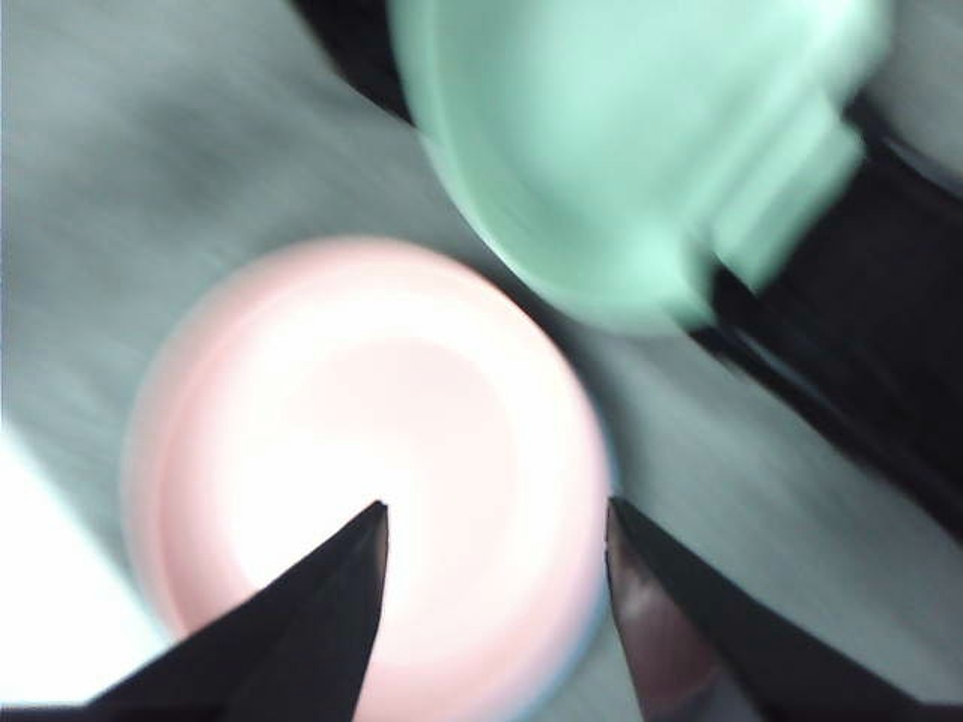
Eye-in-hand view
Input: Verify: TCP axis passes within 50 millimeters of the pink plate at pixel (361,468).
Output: No
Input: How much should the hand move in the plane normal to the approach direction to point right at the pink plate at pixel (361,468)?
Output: 61 millimeters to the left; 87 millimeters down
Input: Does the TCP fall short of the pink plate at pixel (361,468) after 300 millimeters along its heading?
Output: No
